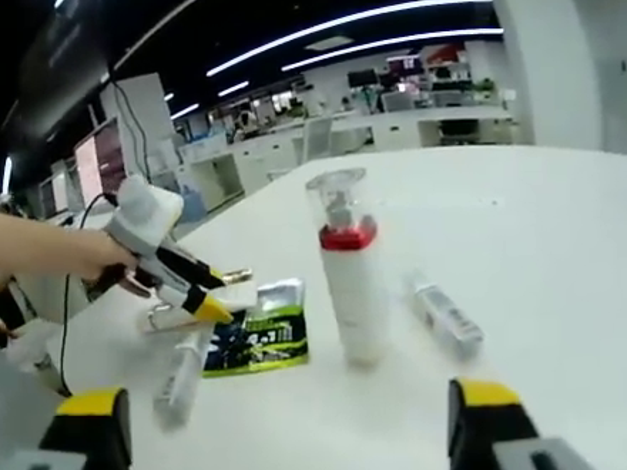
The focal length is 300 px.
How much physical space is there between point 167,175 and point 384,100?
3173 millimetres

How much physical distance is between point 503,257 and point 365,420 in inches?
10.96

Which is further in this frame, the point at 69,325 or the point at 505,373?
the point at 69,325

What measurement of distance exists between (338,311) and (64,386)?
15.75 inches

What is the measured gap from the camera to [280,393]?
237mm

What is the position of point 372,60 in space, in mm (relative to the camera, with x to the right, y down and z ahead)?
(1191, -3360, 4975)

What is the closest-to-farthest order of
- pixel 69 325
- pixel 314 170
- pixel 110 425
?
pixel 110 425, pixel 69 325, pixel 314 170

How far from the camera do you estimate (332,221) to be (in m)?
0.21

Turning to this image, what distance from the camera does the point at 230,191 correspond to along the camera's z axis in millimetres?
4007

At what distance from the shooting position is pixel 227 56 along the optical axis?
455.3 cm

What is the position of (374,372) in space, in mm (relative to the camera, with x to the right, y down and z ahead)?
(55, 119, 238)

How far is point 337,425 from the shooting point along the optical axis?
0.20 meters

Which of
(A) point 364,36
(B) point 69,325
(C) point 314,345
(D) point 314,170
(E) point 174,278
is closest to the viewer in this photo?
(C) point 314,345

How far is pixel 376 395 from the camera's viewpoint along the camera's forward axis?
215mm

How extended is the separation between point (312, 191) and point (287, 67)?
5.88 meters

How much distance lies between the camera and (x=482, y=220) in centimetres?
44.1

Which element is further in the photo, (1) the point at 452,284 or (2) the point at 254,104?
(2) the point at 254,104

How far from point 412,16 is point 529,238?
588.0cm

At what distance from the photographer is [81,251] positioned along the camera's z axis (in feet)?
0.83

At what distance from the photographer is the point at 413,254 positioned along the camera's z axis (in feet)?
1.31

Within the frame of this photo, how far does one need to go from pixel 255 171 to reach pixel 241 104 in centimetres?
301.3

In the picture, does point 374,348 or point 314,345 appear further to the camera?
point 314,345

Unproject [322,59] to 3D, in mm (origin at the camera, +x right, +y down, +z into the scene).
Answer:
(243, -3418, 5081)
